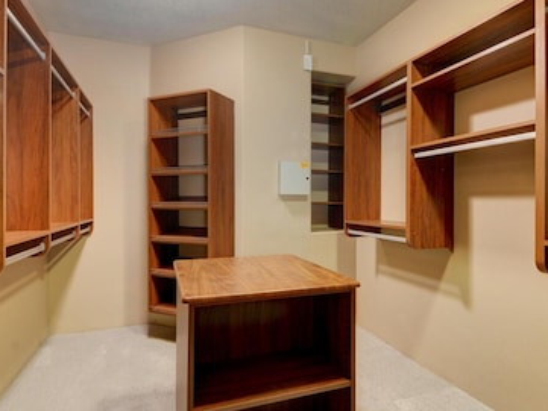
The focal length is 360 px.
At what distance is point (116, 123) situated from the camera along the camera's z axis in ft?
10.7

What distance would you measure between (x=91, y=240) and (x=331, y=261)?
7.22ft

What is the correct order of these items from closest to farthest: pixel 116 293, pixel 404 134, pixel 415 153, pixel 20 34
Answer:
pixel 20 34
pixel 415 153
pixel 404 134
pixel 116 293

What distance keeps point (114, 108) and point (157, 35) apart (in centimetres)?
74

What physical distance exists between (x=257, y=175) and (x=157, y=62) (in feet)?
4.64

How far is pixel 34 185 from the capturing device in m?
1.95

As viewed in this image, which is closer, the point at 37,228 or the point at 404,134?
the point at 37,228

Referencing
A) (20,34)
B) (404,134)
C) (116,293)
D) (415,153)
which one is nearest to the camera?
(20,34)

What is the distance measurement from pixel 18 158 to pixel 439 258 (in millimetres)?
2544

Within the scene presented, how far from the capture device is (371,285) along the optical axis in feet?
10.0

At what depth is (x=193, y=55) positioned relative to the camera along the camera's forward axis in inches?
125

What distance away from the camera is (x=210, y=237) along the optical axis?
9.15 feet

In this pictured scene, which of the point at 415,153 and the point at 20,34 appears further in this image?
the point at 415,153

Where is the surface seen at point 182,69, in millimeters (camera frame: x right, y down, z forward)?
(-796, -1204, 3217)

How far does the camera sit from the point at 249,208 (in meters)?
3.02

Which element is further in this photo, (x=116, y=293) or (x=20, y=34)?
(x=116, y=293)

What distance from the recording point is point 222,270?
5.11 ft

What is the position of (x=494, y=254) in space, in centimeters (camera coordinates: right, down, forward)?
(124, 28, 194)

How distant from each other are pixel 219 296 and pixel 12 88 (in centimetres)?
170

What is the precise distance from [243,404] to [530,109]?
6.18ft

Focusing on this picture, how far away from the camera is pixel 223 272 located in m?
1.52

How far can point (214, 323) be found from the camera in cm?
148

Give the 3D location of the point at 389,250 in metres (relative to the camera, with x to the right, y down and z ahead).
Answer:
(0.94, 0.37, 2.83)
